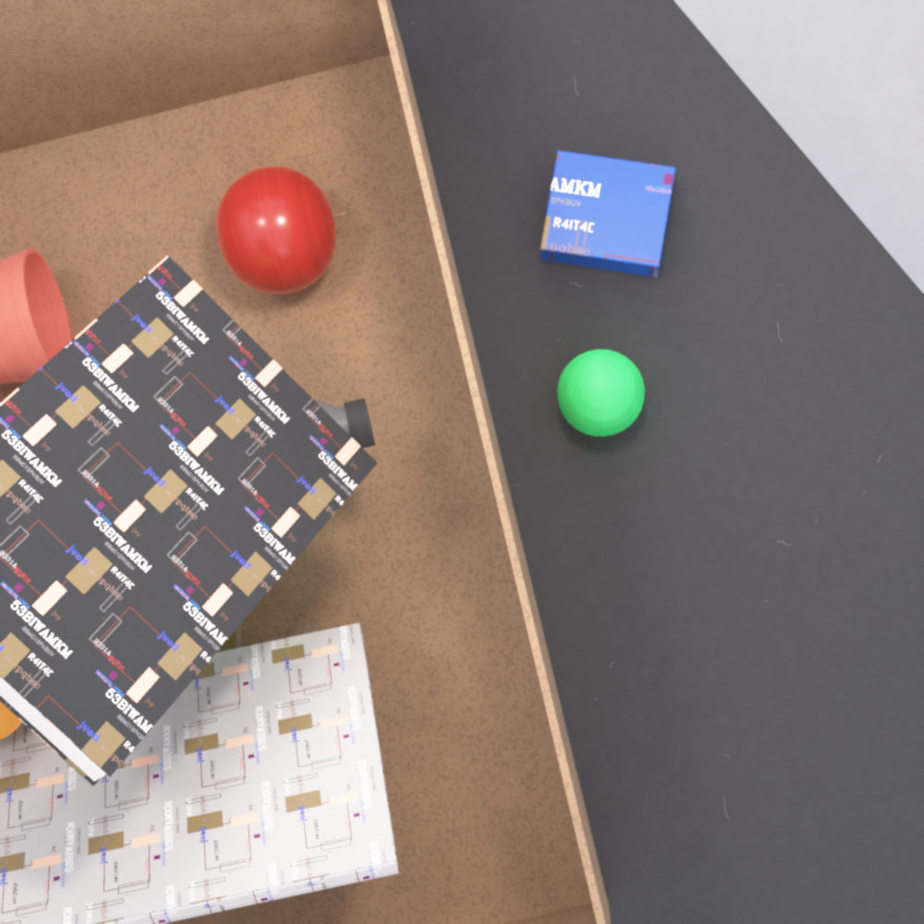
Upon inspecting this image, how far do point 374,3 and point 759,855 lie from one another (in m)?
0.603

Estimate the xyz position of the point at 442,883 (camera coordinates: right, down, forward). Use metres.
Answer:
(-0.013, 0.272, 1.007)

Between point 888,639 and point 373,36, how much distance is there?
529 millimetres

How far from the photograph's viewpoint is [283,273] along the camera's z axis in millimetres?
1013

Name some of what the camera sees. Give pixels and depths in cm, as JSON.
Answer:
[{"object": "ball", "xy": [601, 393], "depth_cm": 99.3}, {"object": "box", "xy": [607, 213], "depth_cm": 104.1}]

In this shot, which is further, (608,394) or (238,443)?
(608,394)

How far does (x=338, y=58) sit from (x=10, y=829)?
0.557 m

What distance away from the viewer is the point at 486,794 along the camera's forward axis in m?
1.014

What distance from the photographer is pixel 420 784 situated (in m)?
1.018

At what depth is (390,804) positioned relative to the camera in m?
1.017

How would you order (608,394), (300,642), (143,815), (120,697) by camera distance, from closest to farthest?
(120,697), (143,815), (300,642), (608,394)

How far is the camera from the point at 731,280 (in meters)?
1.055

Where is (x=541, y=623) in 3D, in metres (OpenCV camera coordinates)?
(0.052, 0.106, 1.024)

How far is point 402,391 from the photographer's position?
1.058 m

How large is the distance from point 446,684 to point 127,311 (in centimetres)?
33.1

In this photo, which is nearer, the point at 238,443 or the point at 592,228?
the point at 238,443

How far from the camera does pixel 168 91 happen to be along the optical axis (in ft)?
3.516

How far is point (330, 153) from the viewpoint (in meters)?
1.088
